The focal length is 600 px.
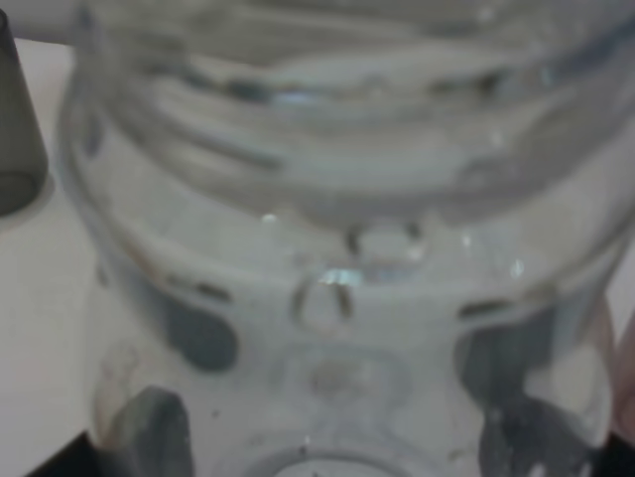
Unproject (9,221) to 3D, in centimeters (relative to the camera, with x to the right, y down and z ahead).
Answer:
(-17.0, -1.0, 33.4)

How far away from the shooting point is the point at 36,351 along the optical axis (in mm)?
277

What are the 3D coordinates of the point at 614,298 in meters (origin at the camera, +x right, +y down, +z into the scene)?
(0.142, 0.028, 0.294)

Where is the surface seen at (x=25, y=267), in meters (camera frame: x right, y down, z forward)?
(-0.152, 0.015, 0.315)

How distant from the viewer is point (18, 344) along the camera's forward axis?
0.280 meters

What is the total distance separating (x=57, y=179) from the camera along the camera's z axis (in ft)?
1.159

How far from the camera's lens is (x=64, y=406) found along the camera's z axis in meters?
0.256

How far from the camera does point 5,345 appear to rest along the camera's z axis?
0.279 meters

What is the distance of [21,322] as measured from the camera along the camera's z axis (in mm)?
289

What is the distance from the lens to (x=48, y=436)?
24.6 centimetres

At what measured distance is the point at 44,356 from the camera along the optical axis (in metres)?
0.275

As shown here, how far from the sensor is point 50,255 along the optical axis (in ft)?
1.051

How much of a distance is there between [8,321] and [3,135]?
0.092 meters
